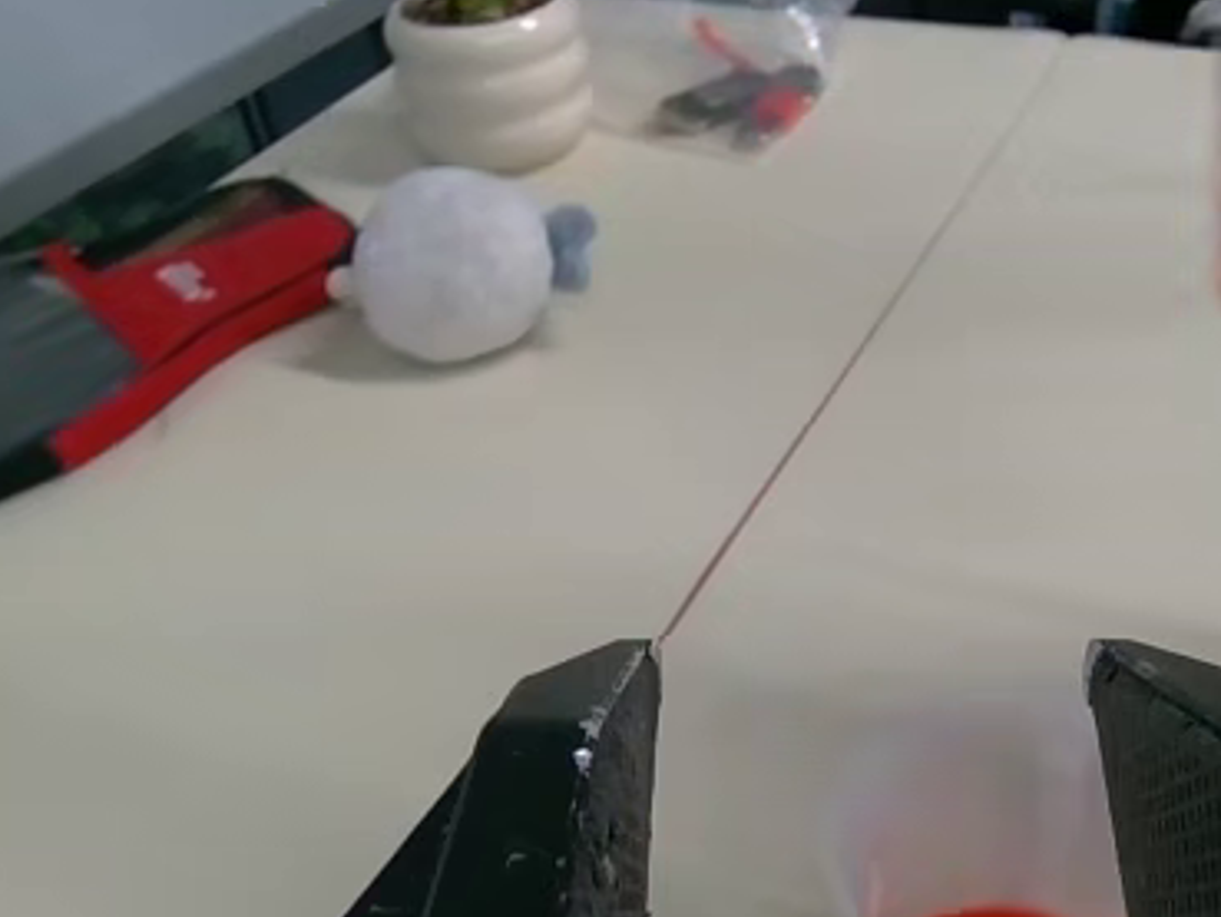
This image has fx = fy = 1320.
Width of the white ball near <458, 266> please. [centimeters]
Close to 7.8 centimeters.
